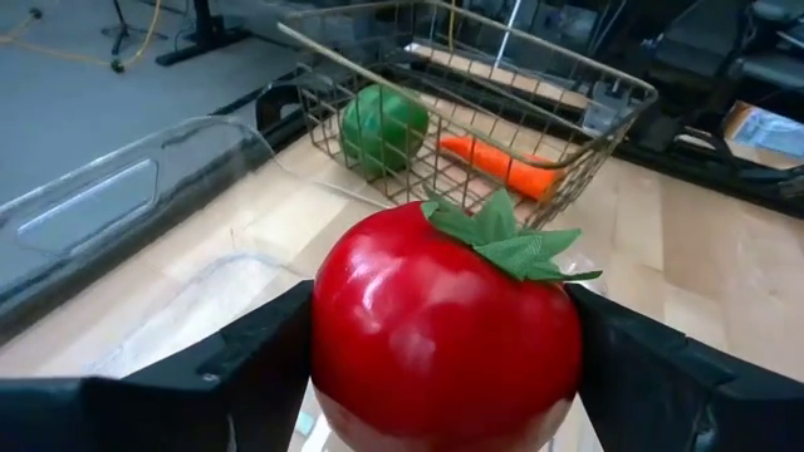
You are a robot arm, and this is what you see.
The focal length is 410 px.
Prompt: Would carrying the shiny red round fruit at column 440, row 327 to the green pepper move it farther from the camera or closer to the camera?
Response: farther

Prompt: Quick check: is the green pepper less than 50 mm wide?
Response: no

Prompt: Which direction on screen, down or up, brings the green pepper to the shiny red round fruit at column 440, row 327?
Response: down

